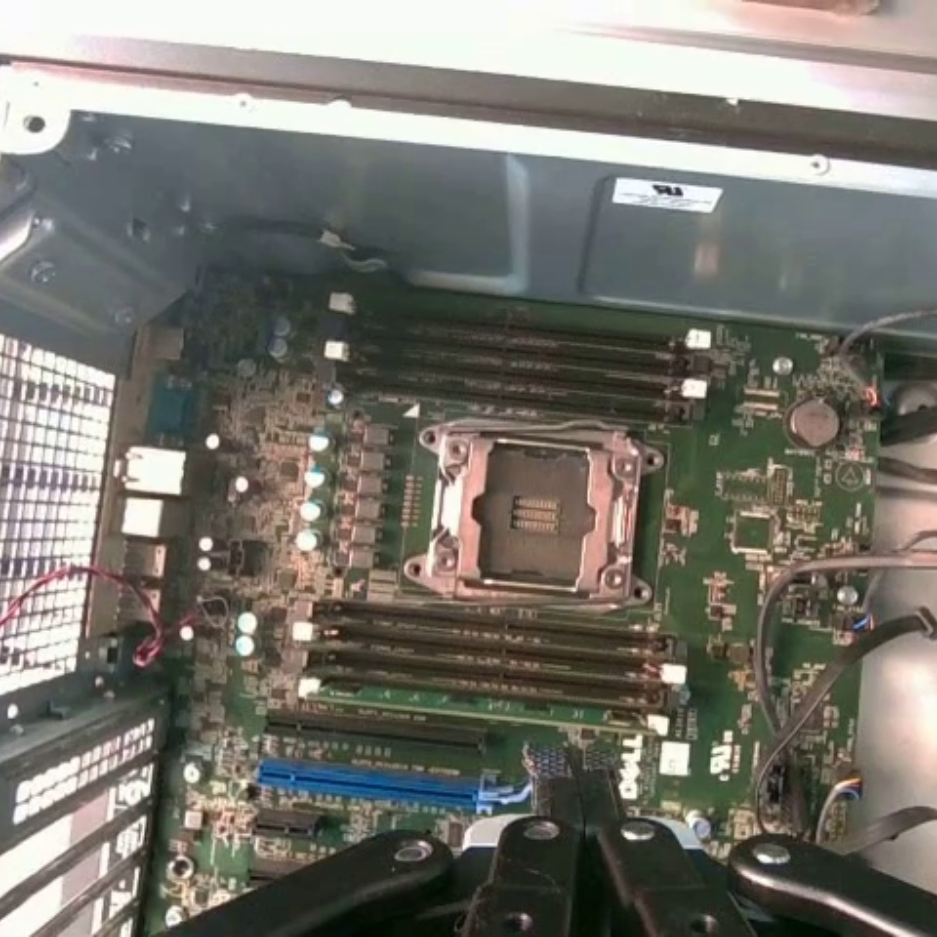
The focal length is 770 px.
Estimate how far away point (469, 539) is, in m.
0.317
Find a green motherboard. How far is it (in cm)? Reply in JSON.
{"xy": [492, 526], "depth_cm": 32.2}
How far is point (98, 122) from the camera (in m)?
0.193
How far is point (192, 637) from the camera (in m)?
0.322
